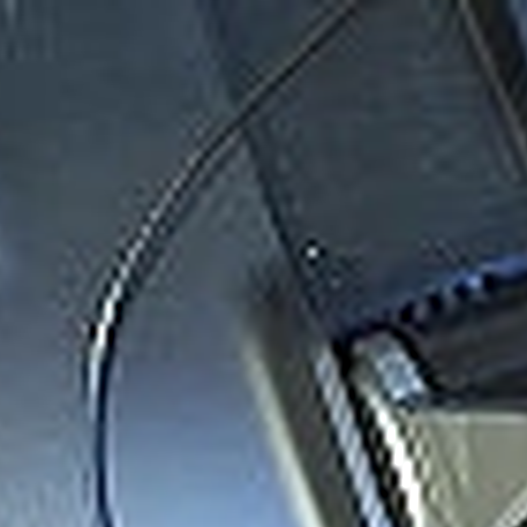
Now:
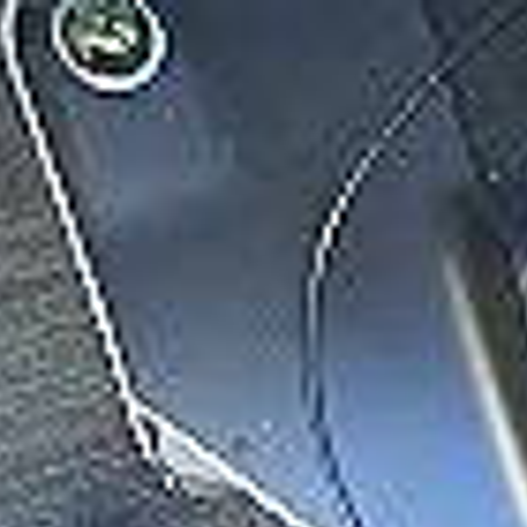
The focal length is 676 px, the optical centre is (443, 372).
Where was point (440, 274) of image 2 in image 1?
[244, 357]
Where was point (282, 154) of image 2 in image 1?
[60, 234]
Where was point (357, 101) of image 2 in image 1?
[148, 177]
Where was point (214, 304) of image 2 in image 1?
out of view
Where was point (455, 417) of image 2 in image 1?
[261, 513]
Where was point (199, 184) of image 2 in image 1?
out of view
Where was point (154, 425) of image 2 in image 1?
out of view
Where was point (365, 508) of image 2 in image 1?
out of view
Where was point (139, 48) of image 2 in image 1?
out of view
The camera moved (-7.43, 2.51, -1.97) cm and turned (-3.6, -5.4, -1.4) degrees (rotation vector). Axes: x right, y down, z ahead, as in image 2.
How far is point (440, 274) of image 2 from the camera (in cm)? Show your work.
Same point in image 1: (244, 357)
Lens distortion: small
Without the rotation = (244, 357) rotated by (3.6, 5.4, 1.4) degrees = (312, 311)
Disparity in x = 312 - 440 = -128 px
Pixels from centre = 312 - 443 = -131 px
Depth = (focal length · move right - pixels from centre · move ahead) / disparity = (676 · (-7.43) - (-131) · (-1.97)) / (-128) = (-5022.68 - 258.07) / (-128) = -5280.75 / (-128) = 41.3 cm
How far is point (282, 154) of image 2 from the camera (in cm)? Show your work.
Same point in image 1: (60, 234)
Lens distortion: small
Without the rotation = (60, 234) rotated by (3.6, 5.4, 1.4) degrees = (139, 188)
Disparity in x = 139 - 282 = -143 px
Pixels from centre = 139 - 443 = -304 px
Depth = (focal length · move right - pixels from centre · move ahead) / disparity = (676 · (-7.43) - (-304) · (-1.97)) / (-143) = (-5022.68 - 598.88) / (-143) = -5621.56 / (-143) = 39.3 cm
